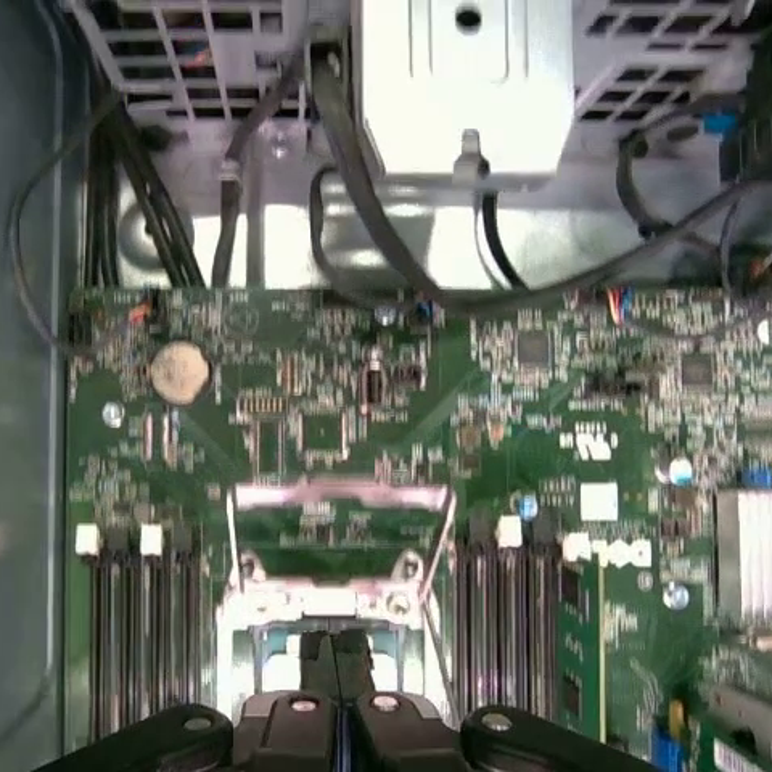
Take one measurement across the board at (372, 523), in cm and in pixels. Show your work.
Actual size ≈ 22.7 cm
Opposite edges: (66, 523), (714, 523)
Size in pixels = 714 - 66 = 648 px
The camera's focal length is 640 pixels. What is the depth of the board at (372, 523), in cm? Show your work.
Distance = focal length · actual size / size in pixels = 640 · 22.7 / 648 = 22.4 cm
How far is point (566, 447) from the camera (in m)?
0.223
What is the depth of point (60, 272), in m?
0.220
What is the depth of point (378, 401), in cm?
21.1
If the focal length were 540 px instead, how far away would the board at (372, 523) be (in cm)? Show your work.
Distance = focal length · actual size / size in pixels = 540 · 22.7 / 648 = 18.9 cm
